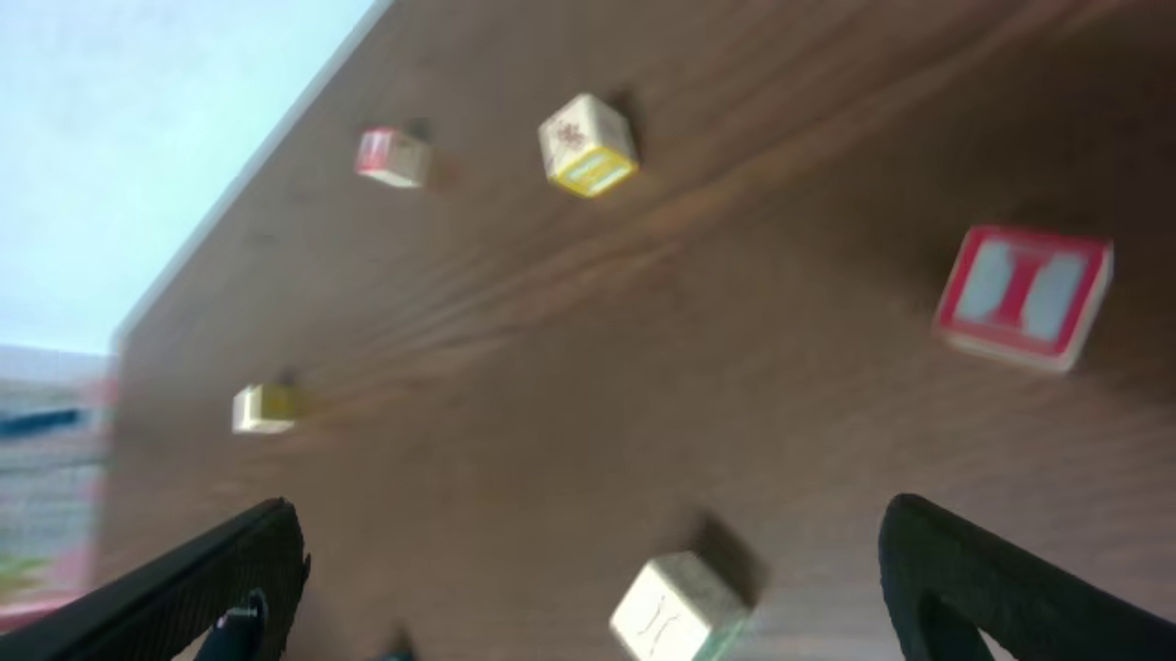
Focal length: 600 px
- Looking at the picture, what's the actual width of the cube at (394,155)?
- 5 cm.
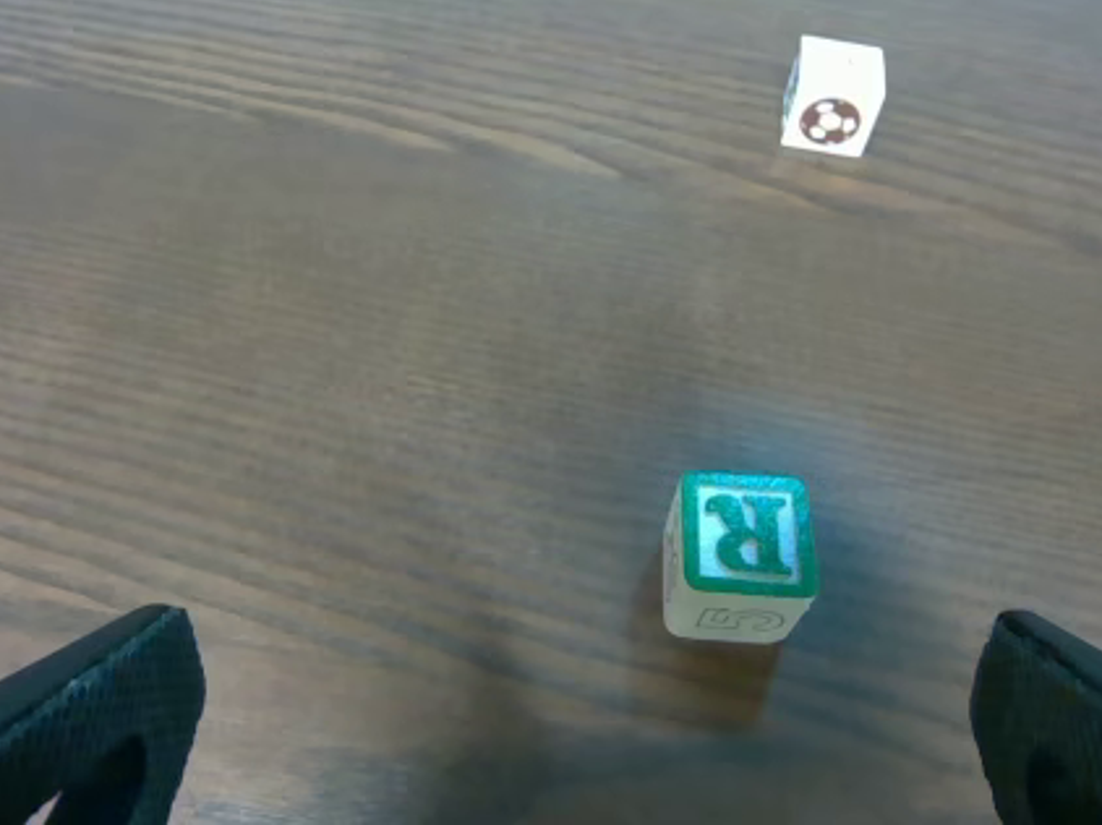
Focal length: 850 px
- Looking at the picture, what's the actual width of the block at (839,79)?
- 3 cm.
